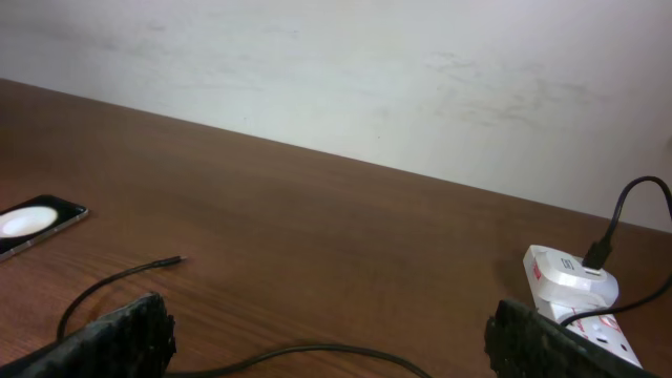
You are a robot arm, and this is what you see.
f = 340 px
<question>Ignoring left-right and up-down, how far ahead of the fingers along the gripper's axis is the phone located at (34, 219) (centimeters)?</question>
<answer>24.6</answer>
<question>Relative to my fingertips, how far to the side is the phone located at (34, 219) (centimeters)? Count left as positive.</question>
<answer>32.8</answer>
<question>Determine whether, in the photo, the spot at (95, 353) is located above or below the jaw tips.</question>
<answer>below</answer>
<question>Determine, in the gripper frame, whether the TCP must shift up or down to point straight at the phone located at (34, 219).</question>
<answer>down</answer>
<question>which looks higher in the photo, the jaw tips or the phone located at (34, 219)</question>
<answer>the phone located at (34, 219)</answer>
